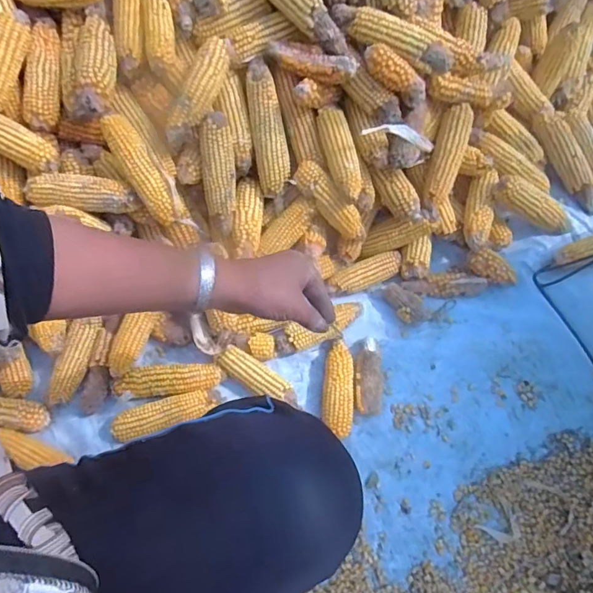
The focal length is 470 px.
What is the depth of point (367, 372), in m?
0.76
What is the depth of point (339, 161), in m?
0.72
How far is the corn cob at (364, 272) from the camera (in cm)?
82.9
